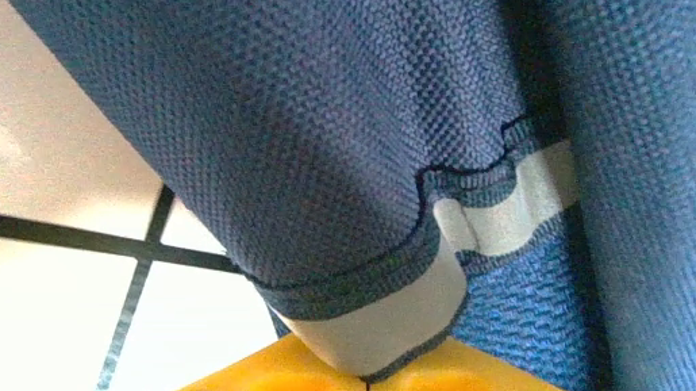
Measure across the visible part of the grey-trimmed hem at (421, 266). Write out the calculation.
True size ≈ 4.3 cm
Edges: (310, 346), (571, 160)
Size in pixels = sqrt((571 - 310)^2 + (346 - 160)^2) = 320 px
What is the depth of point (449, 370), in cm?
7.2
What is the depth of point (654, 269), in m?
0.071
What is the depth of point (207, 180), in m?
0.060
